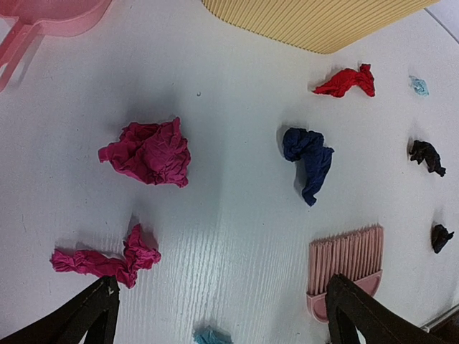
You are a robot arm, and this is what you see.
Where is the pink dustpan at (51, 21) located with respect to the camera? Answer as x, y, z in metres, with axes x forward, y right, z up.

(0.155, -0.154, 0.131)

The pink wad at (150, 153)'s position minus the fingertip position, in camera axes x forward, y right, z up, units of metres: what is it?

(0.089, -0.055, 0.063)

